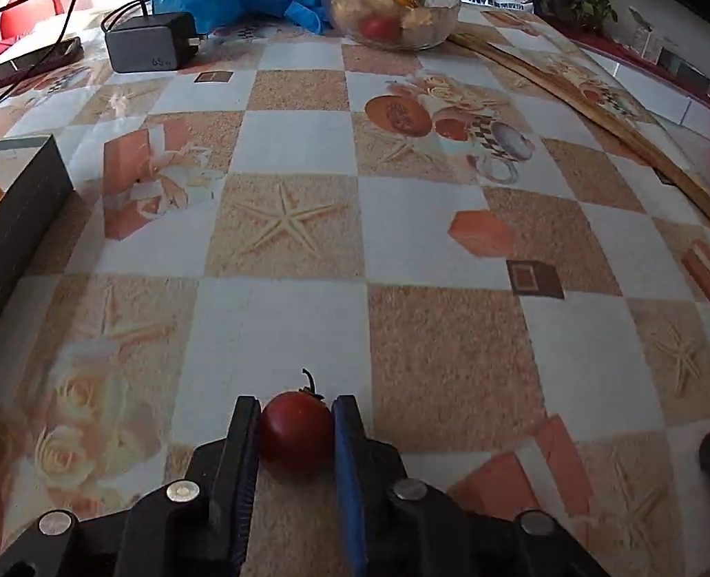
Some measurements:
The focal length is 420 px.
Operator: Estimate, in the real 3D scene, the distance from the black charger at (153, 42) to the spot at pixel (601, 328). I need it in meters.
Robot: About 0.33 m.
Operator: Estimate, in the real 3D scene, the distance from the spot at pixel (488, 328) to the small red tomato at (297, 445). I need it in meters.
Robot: About 0.09 m.
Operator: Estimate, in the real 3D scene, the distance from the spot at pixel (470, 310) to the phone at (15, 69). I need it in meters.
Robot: About 0.46 m.
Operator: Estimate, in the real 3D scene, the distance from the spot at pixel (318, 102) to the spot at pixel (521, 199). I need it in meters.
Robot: About 0.13 m.
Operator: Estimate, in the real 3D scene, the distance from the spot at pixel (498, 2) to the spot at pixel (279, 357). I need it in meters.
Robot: About 1.64 m.
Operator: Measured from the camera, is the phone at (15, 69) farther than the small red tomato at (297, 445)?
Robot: Yes
